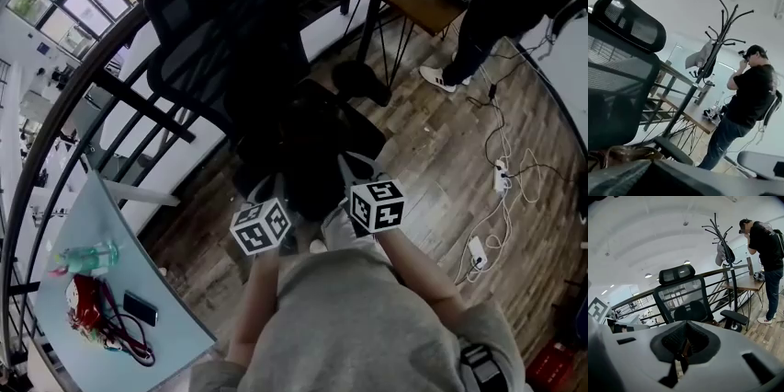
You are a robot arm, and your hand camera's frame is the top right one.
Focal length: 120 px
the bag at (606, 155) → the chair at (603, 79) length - 276mm
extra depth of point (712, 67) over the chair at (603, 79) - 638mm
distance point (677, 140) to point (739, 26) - 3173mm
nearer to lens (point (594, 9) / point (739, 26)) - point (594, 9)
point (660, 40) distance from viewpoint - 519mm
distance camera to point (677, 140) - 2098mm
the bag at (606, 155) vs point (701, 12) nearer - the bag at (606, 155)
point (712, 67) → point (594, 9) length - 894mm
